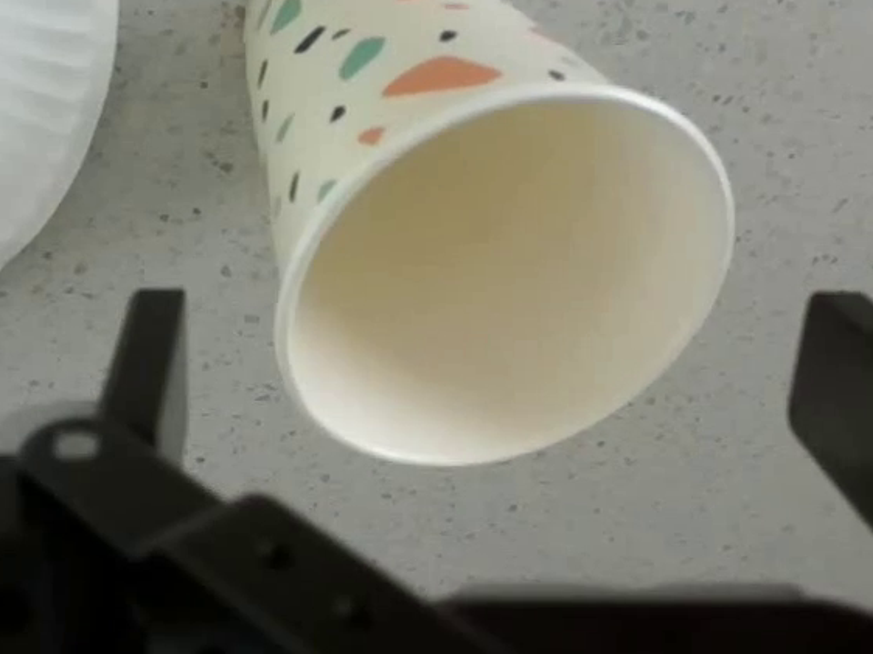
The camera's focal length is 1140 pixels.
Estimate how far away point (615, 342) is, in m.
0.22
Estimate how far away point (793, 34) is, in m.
0.32
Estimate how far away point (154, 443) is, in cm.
12.5
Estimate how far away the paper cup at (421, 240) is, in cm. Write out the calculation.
Physical size ≈ 7.9 cm
Edges: (308, 410), (554, 42)
Size in pixels = √((554 − 308)² + (410 − 42)²) = 443 px
Depth = focal length × physical size / size in pixels = 1140 × 7.9 / 443 = 20.3 cm
